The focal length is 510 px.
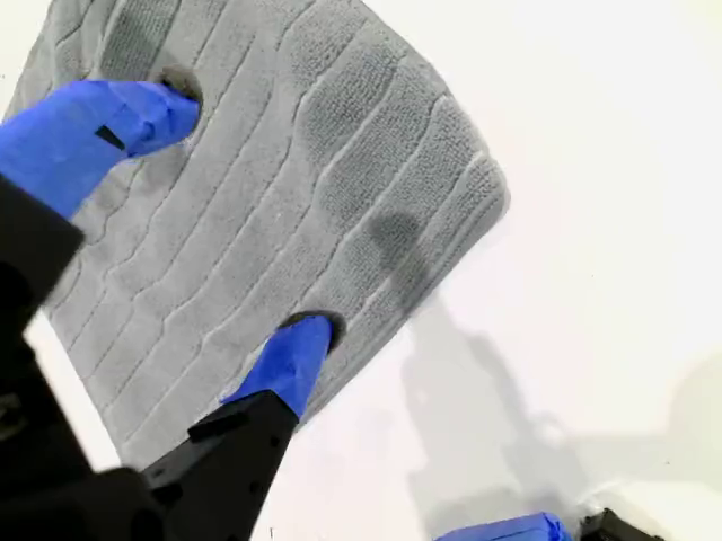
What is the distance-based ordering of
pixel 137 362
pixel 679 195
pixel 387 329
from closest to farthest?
pixel 679 195 → pixel 387 329 → pixel 137 362

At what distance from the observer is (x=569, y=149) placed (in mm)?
172

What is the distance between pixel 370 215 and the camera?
0.678 ft

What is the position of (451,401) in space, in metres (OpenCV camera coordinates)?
(0.035, 0.054, 0.207)

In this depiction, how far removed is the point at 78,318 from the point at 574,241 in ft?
1.005

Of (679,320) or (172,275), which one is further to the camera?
(172,275)

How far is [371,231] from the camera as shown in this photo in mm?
208

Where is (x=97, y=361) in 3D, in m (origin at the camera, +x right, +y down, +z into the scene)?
(-0.171, 0.058, 0.328)

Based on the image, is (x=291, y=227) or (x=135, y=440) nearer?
(x=291, y=227)

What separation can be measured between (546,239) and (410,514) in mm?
130

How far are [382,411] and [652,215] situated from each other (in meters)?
0.132

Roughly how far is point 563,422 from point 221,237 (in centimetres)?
17.3

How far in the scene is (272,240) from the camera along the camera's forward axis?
235mm

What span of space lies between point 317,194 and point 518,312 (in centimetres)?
9.5

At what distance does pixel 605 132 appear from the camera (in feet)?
0.539

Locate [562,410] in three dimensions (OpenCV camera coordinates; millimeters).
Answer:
(71, 50, 183)

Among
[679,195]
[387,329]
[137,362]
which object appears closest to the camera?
[679,195]

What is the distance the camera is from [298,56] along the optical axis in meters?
0.207

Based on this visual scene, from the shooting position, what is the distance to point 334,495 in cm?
24.1

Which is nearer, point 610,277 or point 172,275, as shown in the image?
point 610,277

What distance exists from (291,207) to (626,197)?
132mm

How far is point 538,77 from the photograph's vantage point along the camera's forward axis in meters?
0.172

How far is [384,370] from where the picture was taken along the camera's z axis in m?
0.224
